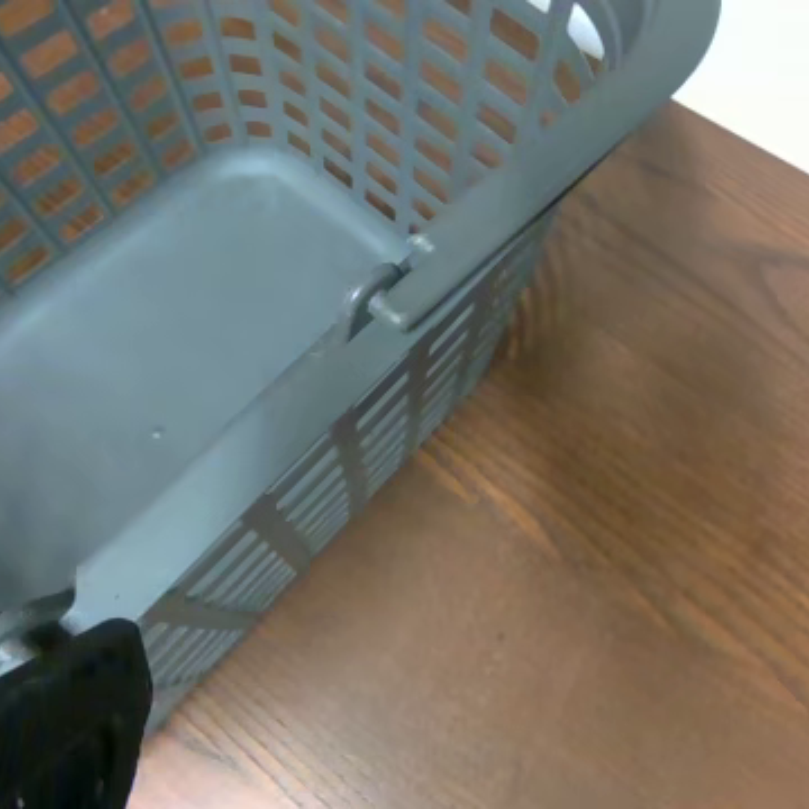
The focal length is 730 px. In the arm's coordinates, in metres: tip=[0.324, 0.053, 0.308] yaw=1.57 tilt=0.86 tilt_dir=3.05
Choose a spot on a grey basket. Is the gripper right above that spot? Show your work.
Grey basket: at (162, 221)
Going straight down, the gripper lands at: (423, 702)
Offset right in the picture: about -0.176 m
Offset up in the picture: about 0.274 m
Picture right, in the arm's axes = (cos(yaw), sin(yaw)) = (cos(1.57), sin(1.57)) = (0.001, 1.000)
Picture up, in the arm's axes = (-sin(yaw), cos(yaw)) = (-1.000, 0.001)
Move = offset right * picture right + offset up * picture up = -0.176 * (0.001, 1.000) + 0.274 * (-1.000, 0.001) = (-0.274, -0.176) m
Target = tip + move = (0.324, 0.053) + (-0.274, -0.176) = (0.050, -0.123) m
Distance to move = sqrt((-0.274)^2 + (-0.176)^2) = 0.326 m
Lined up (within 0.02 m)? 0.326 >= 0.02, so no
